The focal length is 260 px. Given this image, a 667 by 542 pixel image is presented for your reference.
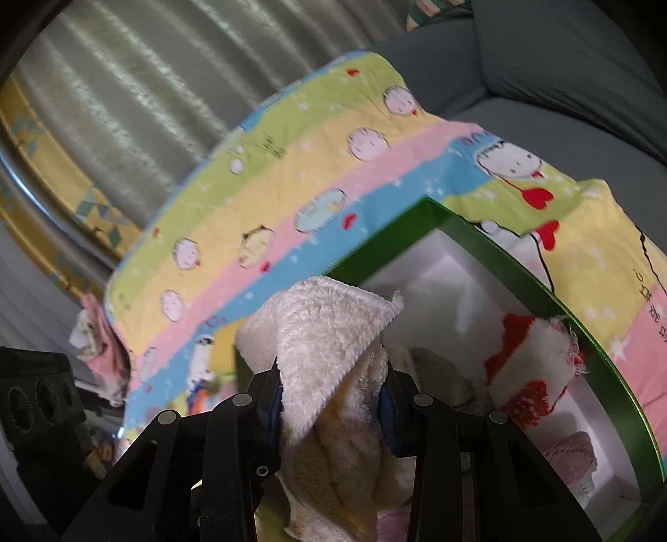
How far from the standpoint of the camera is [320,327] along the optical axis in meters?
0.099

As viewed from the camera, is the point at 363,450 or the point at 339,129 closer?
the point at 363,450

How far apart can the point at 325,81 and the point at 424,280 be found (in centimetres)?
45.7

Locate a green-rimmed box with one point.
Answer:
(500, 246)

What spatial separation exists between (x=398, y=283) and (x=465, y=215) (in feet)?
0.385

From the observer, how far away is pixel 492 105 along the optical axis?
0.378 m

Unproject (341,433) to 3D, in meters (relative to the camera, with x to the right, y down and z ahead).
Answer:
(0.004, 0.058, 0.089)

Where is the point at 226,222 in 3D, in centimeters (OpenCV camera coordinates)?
(-22.0, -13.3, 50.0)

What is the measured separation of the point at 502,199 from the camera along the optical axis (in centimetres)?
23.2

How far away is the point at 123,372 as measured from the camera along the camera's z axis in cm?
57.1

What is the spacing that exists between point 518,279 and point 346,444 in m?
0.120

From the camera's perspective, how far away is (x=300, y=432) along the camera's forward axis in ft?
0.250

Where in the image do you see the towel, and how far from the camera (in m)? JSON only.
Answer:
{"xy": [329, 334], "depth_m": 0.096}

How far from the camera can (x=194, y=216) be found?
49.2cm

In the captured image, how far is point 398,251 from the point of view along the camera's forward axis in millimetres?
197

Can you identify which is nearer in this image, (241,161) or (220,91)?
(241,161)

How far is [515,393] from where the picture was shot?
0.095 metres

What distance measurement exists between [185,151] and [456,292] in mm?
926

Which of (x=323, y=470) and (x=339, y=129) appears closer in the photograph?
(x=323, y=470)
